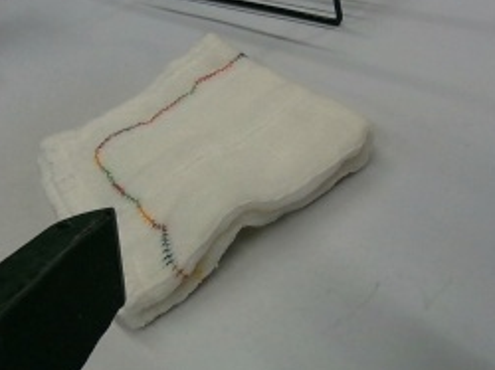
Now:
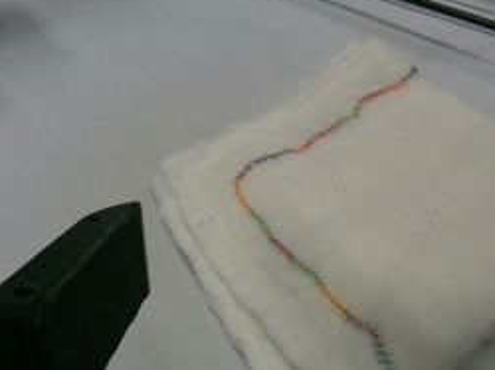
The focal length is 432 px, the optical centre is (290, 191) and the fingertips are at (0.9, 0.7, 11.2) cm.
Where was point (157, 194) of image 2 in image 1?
[40, 169]
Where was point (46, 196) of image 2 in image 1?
out of view
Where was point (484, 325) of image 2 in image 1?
[238, 211]
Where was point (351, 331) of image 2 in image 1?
[150, 230]
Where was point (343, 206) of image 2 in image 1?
[167, 154]
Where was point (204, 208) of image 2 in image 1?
[69, 171]
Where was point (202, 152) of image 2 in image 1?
[75, 133]
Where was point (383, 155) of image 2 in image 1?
[207, 117]
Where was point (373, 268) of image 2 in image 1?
[175, 189]
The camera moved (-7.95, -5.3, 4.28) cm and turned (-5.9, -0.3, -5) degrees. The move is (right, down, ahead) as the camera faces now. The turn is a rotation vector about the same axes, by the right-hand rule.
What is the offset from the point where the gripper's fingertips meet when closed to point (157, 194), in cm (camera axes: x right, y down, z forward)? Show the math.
Same point in image 1: (40, 169)
Lens distortion: small
Corrected for the turn = (40, 169) rotated by (5.9, 0.3, 5) degrees = (45, 102)
Shift in x = 45 - 157 = -112 px
Pixels from centre = 45 - 290 = -245 px
Depth = (focal length × move right - pixels from centre × move ahead) / shift = (432 × (-7.95) - (-245) × 4.28) / (-112) = (-3434.4 - (-1048.6)) / (-112) = -2385.8 / (-112) = 21.3 cm
Right of the camera = (x - centre x) × depth / focal length = (157 - 290) × 21.3 / 432 = -6.6 cm
Down from the camera = (y - centre y) × depth / focal length = (194 - 191) × 21.3 / 432 = 0.1 cm
Offset = (right, down, depth) - fingertips = (-6.6, 0.1, 21.3) - (0.9, 0.7, 11.2) = (-7.5, -0.6, 10.1) cm
Would closing now pinch that exact spot? no
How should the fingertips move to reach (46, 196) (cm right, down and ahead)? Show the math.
Same point in image 1: out of view, so can't triangulate
Depth by eye ≈ 22.0 cm
Right of the camera = (x - centre x) × depth / focal length = (46 - 290) × 22.0 / 432 = -12.4 cm
Down from the camera = (y - centre y) × depth / focal length = (196 - 191) × 22.0 / 432 = 0.3 cm
Offset = (right, down, depth) - fingertips = (-12.4, 0.3, 22.0) - (0.9, 0.7, 11.2) = (-13.3, -0.4, 10.8) cm
Would closing now pinch that exact spot? no
